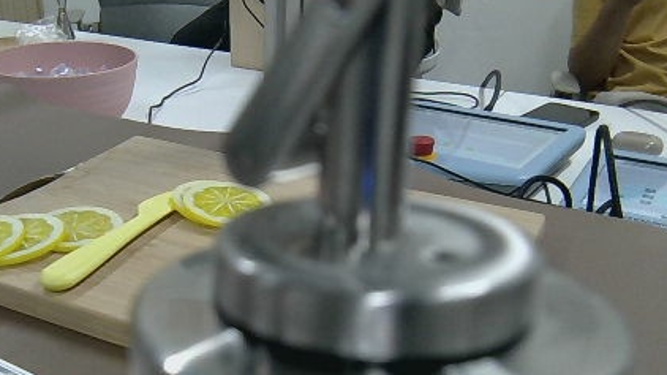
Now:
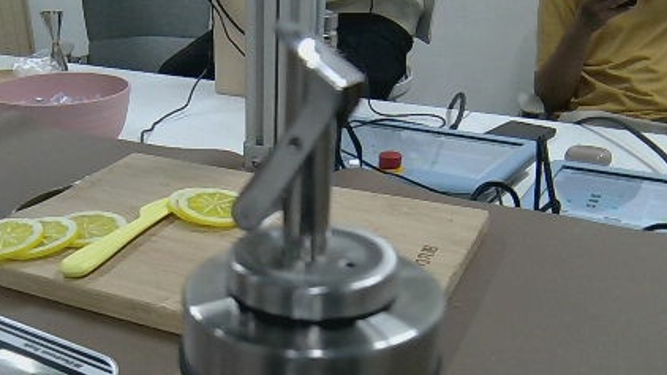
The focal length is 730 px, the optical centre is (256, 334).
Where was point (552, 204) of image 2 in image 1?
[611, 204]
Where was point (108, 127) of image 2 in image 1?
[111, 104]
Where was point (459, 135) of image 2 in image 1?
[495, 118]
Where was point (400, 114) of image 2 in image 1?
[429, 92]
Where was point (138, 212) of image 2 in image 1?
[136, 209]
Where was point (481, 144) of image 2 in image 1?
[520, 129]
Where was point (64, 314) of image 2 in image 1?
[43, 334]
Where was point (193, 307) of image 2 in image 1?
moved
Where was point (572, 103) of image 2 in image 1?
[609, 83]
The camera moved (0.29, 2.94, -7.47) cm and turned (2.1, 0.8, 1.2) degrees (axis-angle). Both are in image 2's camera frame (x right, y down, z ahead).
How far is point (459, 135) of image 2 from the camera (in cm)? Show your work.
Match in image 1: (495, 118)
Lens distortion: small
With the camera's turn undone = (495, 118) rotated by (-2.1, -0.8, -1.2) degrees = (477, 143)
Parallax in x = 477 - 459 = 18 px
Pixels from centre = 477 - 256 = 221 px
Depth = (focal length * move right - pixels from centre * move ahead) / parallax = (730 * 0.29 - 221 * (-7.47)) / 18 = (211.7 - (-1650.87)) / 18 = 1862.57 / 18 = 103.5 cm
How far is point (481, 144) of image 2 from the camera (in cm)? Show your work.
Match in image 1: (520, 129)
Lens distortion: small
With the camera's turn undone = (520, 129) rotated by (-2.1, -0.8, -1.2) degrees = (502, 153)
Parallax in x = 502 - 481 = 21 px
Pixels from centre = 502 - 256 = 246 px
Depth = (focal length * move right - pixels from centre * move ahead) / parallax = (730 * 0.29 - 246 * (-7.47)) / 21 = (211.7 - (-1837.62)) / 21 = 2049.32 / 21 = 97.6 cm
